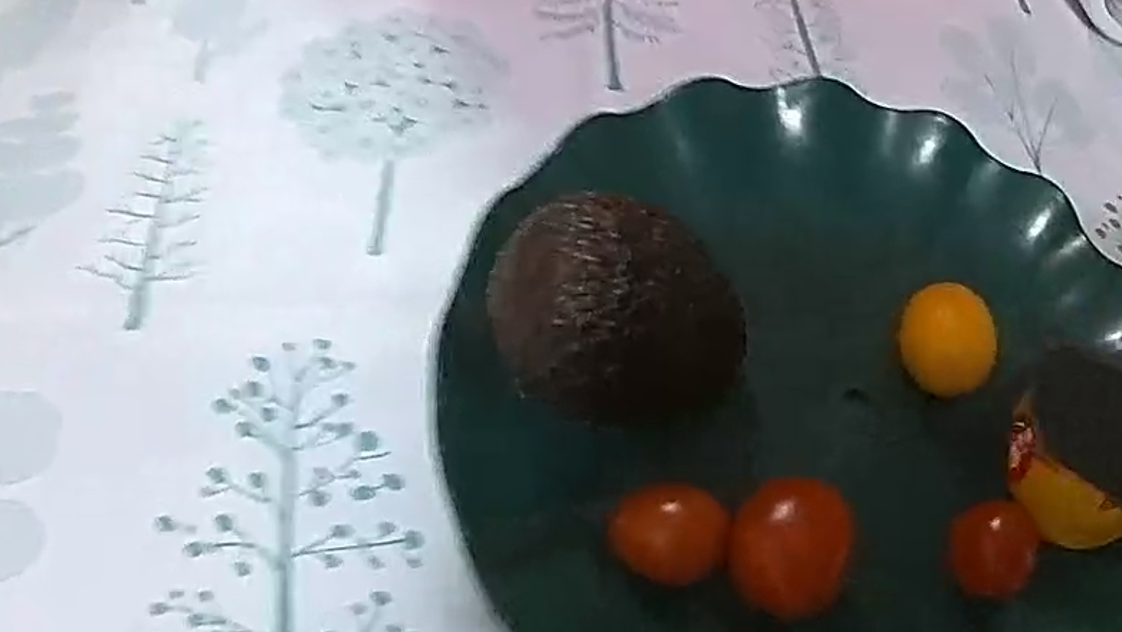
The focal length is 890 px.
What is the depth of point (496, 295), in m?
0.220
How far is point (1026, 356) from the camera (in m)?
0.270
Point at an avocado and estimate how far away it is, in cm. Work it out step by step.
Pixel: (617, 324)
Endpoints: (575, 193), (651, 421)
Size in pixels = sqrt((651 - 575)^2 + (421 - 193)^2) = 240 px
Physical size: about 6.2 cm
Depth = focal length * physical size / size in pixels = 890 * 6.2 / 240 = 23.0 cm
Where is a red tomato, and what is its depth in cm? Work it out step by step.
Pixel: (794, 531)
Endpoints: (777, 618), (803, 478)
Size in pixels = sqrt((803 - 777)^2 + (618 - 478)^2) = 142 px
Physical size: about 3.6 cm
Depth = focal length * physical size / size in pixels = 890 * 3.6 / 142 = 22.6 cm
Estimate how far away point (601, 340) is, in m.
0.212
